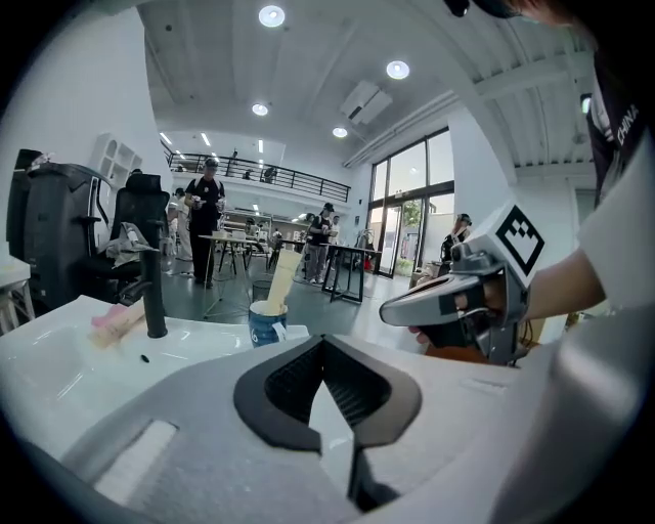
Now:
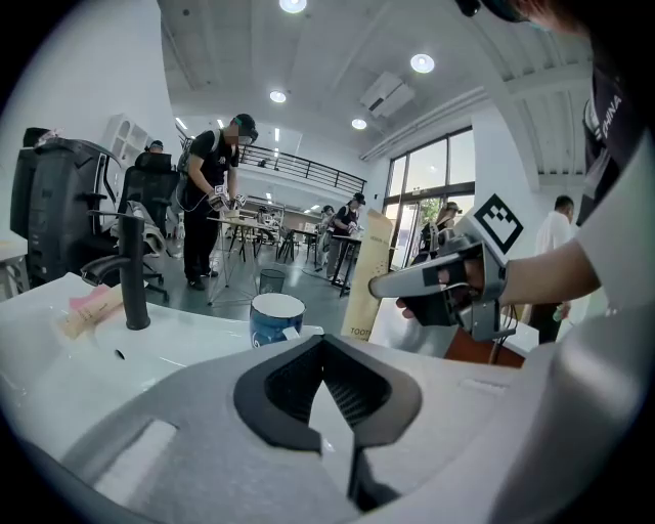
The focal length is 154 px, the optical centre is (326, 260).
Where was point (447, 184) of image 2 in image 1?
[428, 185]
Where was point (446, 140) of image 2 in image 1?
[425, 142]
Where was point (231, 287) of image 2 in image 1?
[225, 300]
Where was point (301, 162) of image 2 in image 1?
[286, 172]
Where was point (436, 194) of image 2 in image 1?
[418, 196]
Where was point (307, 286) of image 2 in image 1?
[298, 293]
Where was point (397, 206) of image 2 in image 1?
[381, 209]
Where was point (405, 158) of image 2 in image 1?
[386, 162]
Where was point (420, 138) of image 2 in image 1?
[399, 142]
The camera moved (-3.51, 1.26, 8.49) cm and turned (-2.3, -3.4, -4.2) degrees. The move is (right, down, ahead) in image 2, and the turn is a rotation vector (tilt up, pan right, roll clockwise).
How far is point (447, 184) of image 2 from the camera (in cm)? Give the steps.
In image 1: (428, 185)
Lens distortion: too large to triangulate
Depth by eye ≈ 307.7 cm
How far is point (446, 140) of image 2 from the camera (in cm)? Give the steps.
In image 1: (425, 142)
Lens distortion: too large to triangulate
Depth by eye ≈ 300.1 cm
